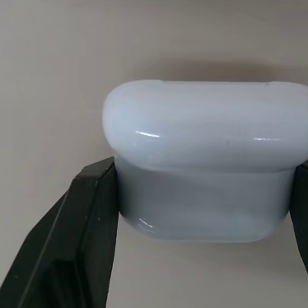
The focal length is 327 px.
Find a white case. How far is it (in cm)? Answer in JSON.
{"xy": [212, 128], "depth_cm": 7.4}
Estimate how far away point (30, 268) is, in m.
0.061
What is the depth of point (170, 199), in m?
0.087
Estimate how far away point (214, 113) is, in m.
0.074
